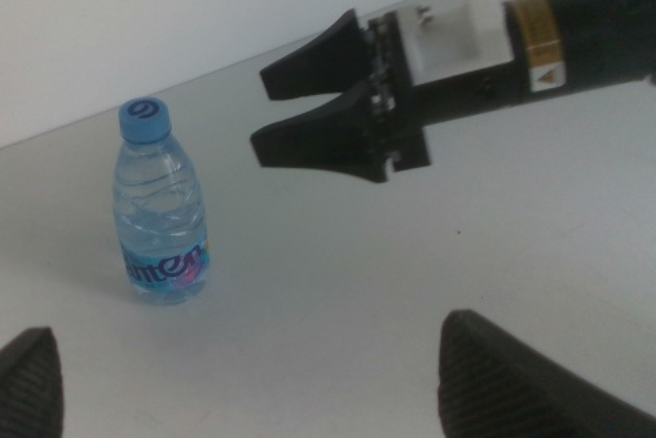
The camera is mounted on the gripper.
the bottle horizontal offset from tool tip (inches): 2.0 left
the bottle axial distance ahead of gripper (inches): 11.2
